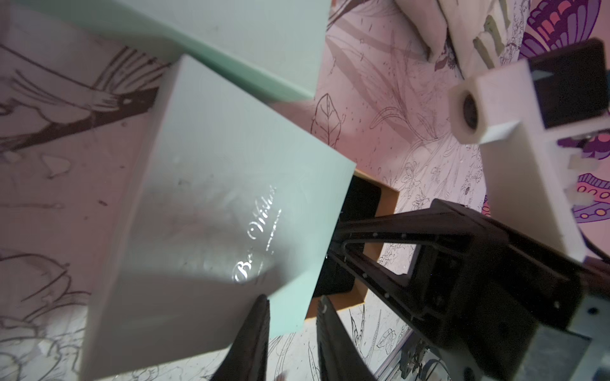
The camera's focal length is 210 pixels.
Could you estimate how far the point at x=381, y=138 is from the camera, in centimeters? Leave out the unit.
19
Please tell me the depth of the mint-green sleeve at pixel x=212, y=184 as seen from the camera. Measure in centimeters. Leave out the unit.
7
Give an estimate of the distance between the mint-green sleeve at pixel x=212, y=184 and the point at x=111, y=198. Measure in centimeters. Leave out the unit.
5
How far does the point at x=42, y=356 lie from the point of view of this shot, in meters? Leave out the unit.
0.08
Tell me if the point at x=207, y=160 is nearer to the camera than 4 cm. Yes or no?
no
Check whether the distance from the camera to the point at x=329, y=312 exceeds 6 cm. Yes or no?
yes
